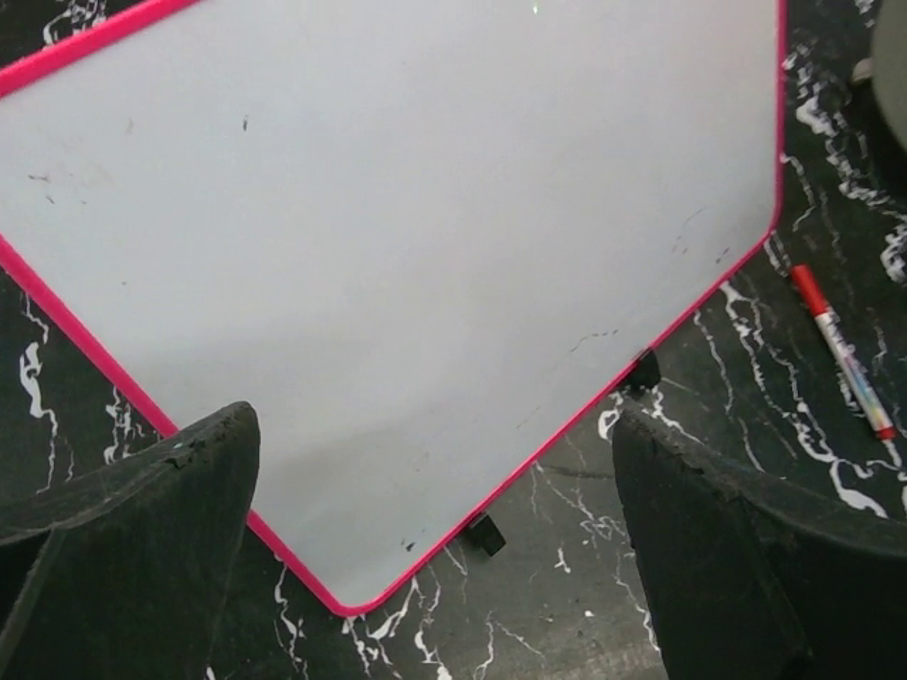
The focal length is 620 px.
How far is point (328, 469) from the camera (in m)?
0.285
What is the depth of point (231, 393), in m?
0.241
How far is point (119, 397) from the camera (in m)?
0.400
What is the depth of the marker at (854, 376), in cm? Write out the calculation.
Actual span ≈ 14.1 cm
Opposite edges: (796, 267), (888, 438)
Span in the image = √((888 - 796)² + (438 - 267)²) = 194 px
Depth = focal length × actual span / span in the image = 620 × 14.1 / 194 = 45.1 cm
